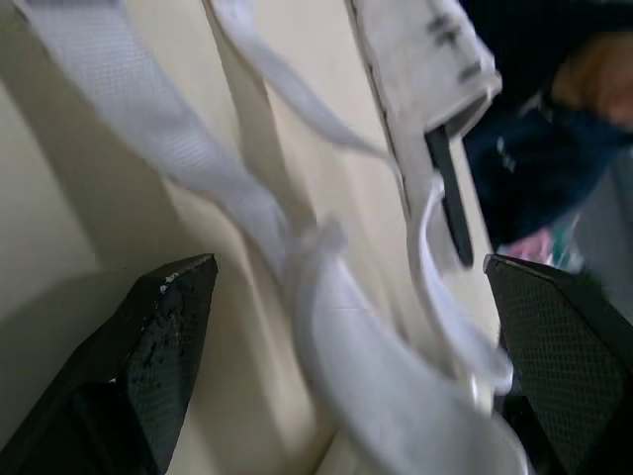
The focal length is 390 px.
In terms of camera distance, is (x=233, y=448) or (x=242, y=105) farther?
(x=242, y=105)

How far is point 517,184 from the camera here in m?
0.888

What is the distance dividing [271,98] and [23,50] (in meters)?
0.086

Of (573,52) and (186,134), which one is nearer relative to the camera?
(186,134)

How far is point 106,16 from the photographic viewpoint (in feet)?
0.284

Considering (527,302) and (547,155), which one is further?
(547,155)

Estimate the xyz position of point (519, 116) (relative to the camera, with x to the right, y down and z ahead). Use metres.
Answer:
(0.451, -0.272, 0.866)

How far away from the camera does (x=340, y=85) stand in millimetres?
223

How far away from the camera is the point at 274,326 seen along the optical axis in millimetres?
112

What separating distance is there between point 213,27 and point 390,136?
16.7 cm

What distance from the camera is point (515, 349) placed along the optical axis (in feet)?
0.285

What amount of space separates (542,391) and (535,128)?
95.0cm

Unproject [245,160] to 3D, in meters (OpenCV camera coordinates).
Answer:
(-0.024, -0.025, 0.126)

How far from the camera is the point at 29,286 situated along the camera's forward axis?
0.068 m

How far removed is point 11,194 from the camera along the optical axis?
0.225 feet

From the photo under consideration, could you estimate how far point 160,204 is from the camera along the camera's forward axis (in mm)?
93

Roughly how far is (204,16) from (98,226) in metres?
0.087

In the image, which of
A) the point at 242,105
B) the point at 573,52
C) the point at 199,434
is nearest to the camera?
the point at 199,434

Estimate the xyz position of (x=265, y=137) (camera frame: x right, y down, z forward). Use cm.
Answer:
(-1.9, -3.6, 14.1)

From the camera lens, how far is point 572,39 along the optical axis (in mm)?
828

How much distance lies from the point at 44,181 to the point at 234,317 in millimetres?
53

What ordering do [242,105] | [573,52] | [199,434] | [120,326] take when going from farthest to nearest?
[573,52]
[242,105]
[199,434]
[120,326]

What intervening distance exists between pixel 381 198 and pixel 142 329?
187 millimetres
